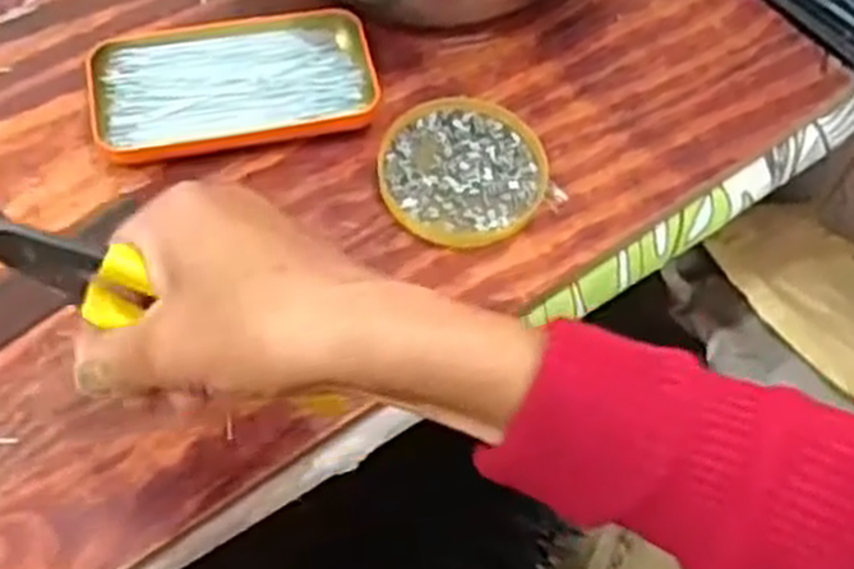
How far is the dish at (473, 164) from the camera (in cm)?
51.3
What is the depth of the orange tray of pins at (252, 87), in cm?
52.7
